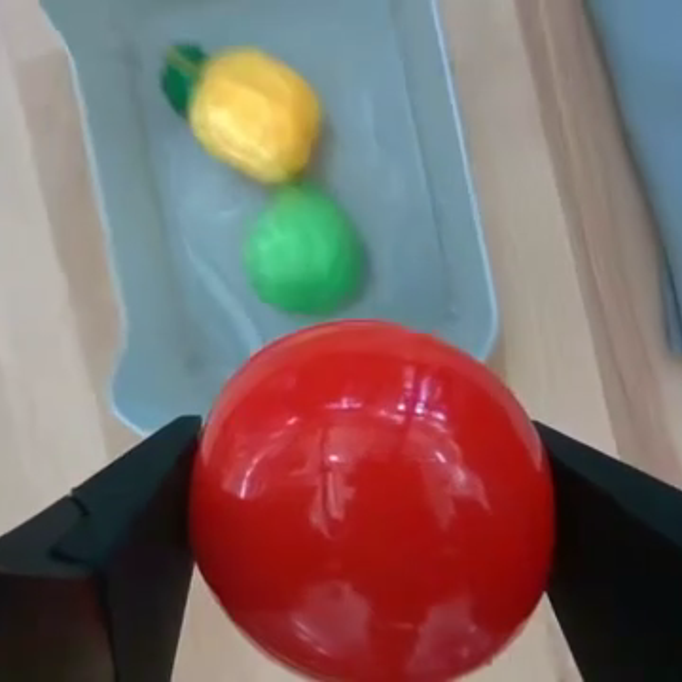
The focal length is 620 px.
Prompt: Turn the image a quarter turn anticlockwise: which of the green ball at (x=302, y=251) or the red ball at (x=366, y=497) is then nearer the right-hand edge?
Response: the red ball

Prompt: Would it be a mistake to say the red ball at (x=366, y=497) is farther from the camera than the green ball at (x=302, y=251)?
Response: yes

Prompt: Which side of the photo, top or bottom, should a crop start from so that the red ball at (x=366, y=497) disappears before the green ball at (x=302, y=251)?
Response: bottom

